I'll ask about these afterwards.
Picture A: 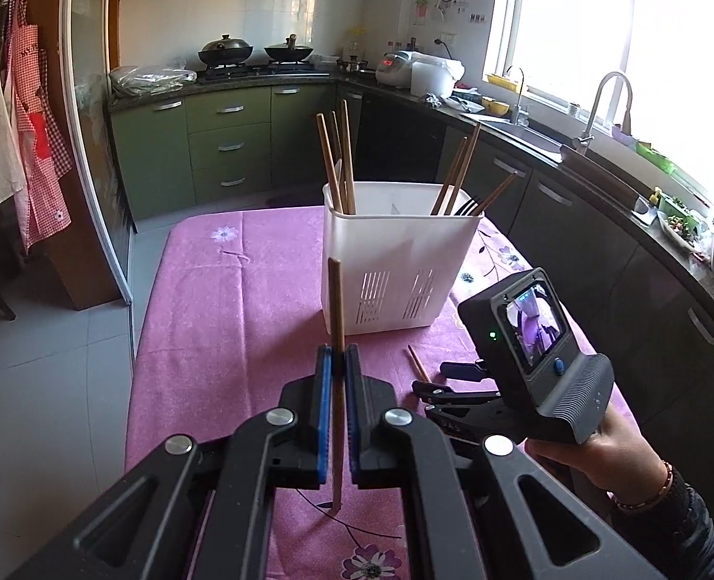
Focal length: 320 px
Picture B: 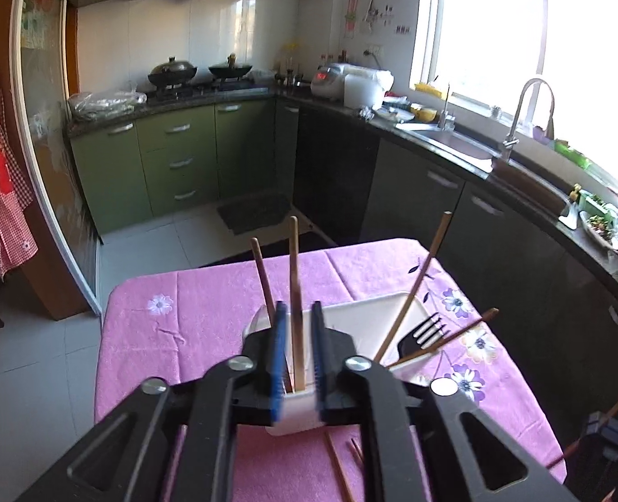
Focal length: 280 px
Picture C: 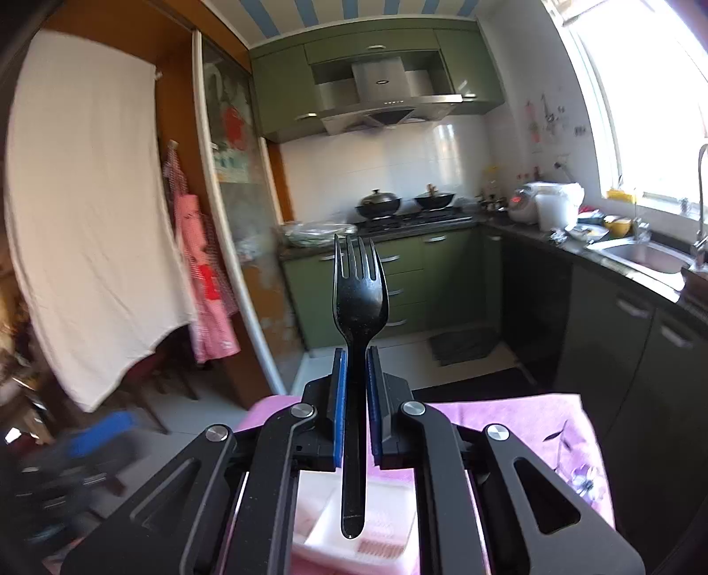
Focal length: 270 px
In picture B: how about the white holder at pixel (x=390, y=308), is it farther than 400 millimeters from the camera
No.
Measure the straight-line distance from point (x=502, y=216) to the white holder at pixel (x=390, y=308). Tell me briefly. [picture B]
Measured point to point, point (x=502, y=216) and the white holder at pixel (x=390, y=308) are 720 millimeters apart.
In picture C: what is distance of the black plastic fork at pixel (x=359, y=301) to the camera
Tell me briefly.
The z-distance from the camera to the black plastic fork at pixel (x=359, y=301) is 127 millimeters.
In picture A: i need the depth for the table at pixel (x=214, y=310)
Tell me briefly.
The camera is separated from the table at pixel (x=214, y=310) by 358 millimeters.
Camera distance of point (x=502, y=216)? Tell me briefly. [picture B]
Point (x=502, y=216) appears at a camera distance of 697 millimeters.
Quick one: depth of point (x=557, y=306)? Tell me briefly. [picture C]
Point (x=557, y=306) is at a depth of 857 millimeters.
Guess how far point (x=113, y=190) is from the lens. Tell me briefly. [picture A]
The estimated depth of point (x=113, y=190) from the camera is 1178 millimeters.
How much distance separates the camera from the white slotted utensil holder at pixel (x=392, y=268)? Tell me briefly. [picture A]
The white slotted utensil holder at pixel (x=392, y=268) is at a depth of 295 millimeters.
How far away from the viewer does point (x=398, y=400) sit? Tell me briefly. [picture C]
From where the picture was taken, point (x=398, y=400) is about 86 millimeters away.
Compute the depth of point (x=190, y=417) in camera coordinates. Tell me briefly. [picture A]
Point (x=190, y=417) has a depth from the camera of 258 millimeters.
